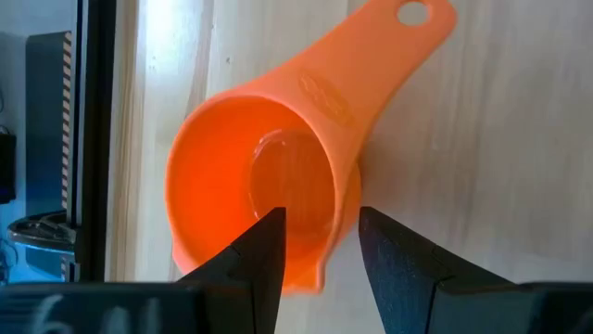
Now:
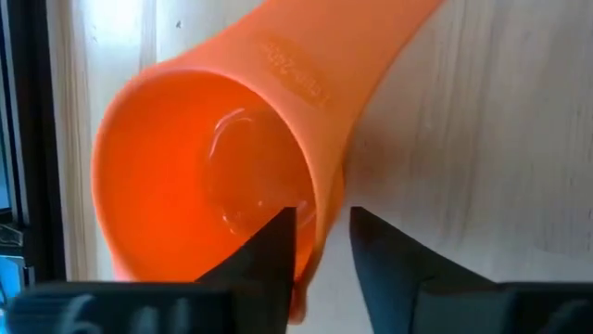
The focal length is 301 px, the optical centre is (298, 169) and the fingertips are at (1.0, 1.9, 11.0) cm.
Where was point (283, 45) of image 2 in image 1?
[317, 79]
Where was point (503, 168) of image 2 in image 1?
[499, 182]
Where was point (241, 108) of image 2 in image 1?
[280, 128]
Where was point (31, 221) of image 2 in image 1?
[82, 221]
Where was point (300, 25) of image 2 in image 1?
[334, 67]
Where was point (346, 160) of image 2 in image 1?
[363, 171]
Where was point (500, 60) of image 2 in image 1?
[494, 96]
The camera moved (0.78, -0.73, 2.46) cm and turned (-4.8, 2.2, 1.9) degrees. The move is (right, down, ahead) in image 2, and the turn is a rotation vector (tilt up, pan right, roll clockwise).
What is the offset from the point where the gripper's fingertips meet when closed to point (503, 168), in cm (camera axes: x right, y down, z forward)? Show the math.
In image 1: (499, 182)
Lens distortion: small
Corrected for the turn = (499, 182) rotated by (4.8, -2.2, -1.9) degrees = (483, 150)
Parallax in x = 483 - 503 = -20 px
Pixels from centre = 483 - 298 = 185 px
Depth = (focal length · move right - pixels from centre · move ahead) / parallax = (301 · 0.78 - 185 · 2.46) / (-20) = (234.78 - 455.1) / (-20) = -220.32 / (-20) = 11.0 cm
Right of the camera = (x - centre x) · depth / focal length = (503 - 298) · 11.0 / 301 = 7.5 cm
Down from the camera = (y - centre y) · depth / focal length = (168 - 169) · 11.0 / 301 = 0.0 cm
From the fingertips = (right, down, depth) - fingertips = (7.5, 0.0, 11.0) - (1.0, 1.9, 11.0) = (6.5, -1.9, 0.0) cm
Is that point where the fingertips would close? no
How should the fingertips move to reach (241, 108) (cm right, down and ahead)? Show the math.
In image 1: (280, 128)
Lens distortion: small
Corrected for the turn = (280, 128) rotated by (4.8, -2.2, -1.9) degrees = (266, 103)
Parallax in x = 266 - 241 = 25 px
Pixels from centre = 266 - 298 = -32 px
Depth = (focal length · move right - pixels from centre · move ahead) / parallax = (301 · 0.78 - (-32) · 2.46) / 25 = (234.78 - (-78.72)) / 25 = 313.5 / 25 = 12.5 cm
Right of the camera = (x - centre x) · depth / focal length = (241 - 298) · 12.5 / 301 = -2.4 cm
Down from the camera = (y - centre y) · depth / focal length = (108 - 169) · 12.5 / 301 = -2.5 cm
From the fingertips = (right, down, depth) - fingertips = (-2.4, -2.5, 12.5) - (1.0, 1.9, 11.0) = (-3.4, -4.4, 1.5) cm
Is that point where the fingertips would close? no
